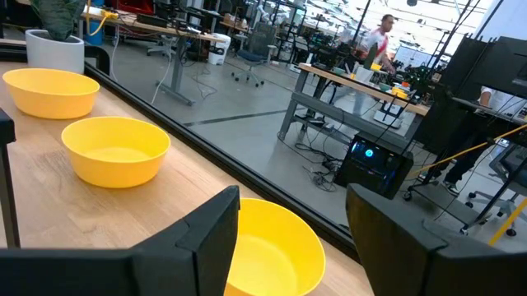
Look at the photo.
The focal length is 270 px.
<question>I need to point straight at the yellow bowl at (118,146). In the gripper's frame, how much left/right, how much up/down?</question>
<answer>22.2 cm left / 7.2 cm down</answer>
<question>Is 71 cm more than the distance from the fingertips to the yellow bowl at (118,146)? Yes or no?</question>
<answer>yes</answer>
